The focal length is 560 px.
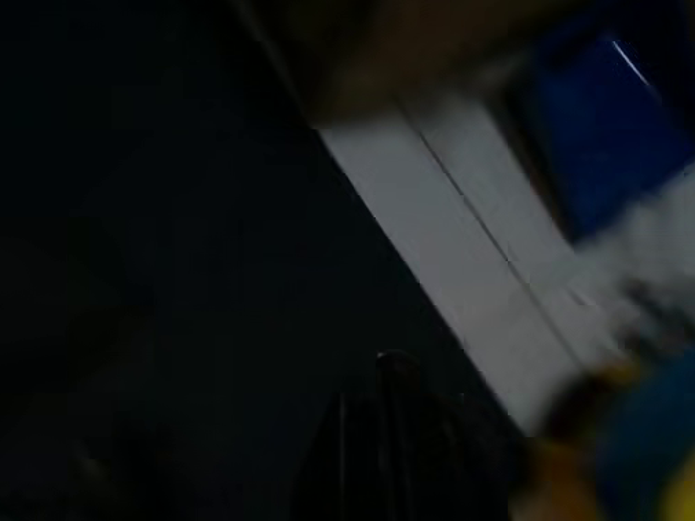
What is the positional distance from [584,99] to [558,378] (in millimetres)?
433

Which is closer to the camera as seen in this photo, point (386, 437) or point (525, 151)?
point (386, 437)

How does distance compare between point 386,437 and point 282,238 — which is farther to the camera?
point 282,238

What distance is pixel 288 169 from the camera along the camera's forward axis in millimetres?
838

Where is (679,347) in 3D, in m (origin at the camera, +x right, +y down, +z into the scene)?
(0.517, 0.136, 0.879)

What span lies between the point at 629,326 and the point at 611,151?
0.272m

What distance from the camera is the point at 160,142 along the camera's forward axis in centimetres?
83.3

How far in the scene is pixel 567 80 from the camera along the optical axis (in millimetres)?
883

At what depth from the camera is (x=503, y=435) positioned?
0.792 metres

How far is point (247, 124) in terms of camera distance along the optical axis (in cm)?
84.9

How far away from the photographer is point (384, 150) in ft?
2.827

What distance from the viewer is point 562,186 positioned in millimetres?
860

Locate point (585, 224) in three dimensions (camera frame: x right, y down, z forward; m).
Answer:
(0.356, -0.053, 0.845)

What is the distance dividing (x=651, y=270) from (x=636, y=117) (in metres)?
0.244

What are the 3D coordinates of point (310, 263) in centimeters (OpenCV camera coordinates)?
(-5.4, 0.4, 80.6)

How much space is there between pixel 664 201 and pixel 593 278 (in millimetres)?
193

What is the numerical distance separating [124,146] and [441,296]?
520 millimetres

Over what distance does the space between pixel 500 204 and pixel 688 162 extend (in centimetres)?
31.6

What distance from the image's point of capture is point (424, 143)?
876mm

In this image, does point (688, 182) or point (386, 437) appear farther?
point (688, 182)

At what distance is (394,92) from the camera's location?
0.846 m
